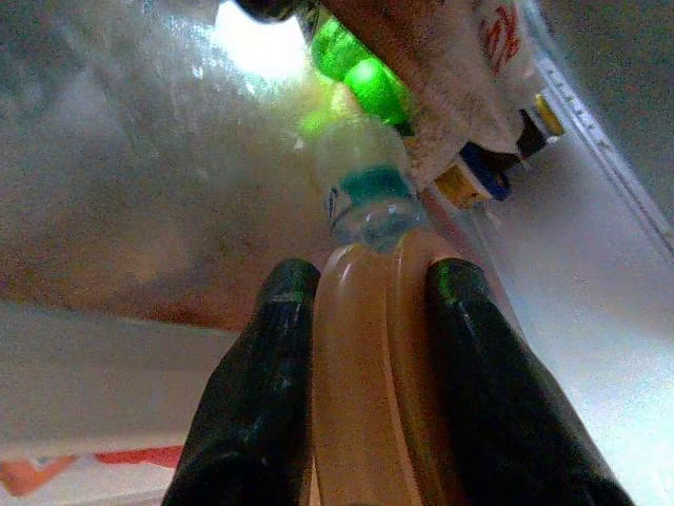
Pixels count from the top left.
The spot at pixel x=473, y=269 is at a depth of 8.6 cm.
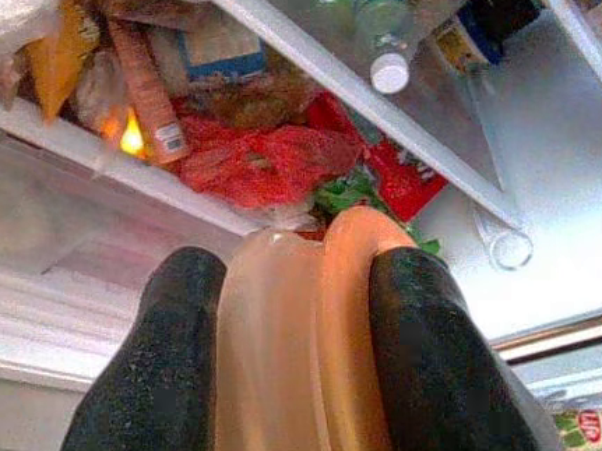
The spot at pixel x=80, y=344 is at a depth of 77.3 cm.
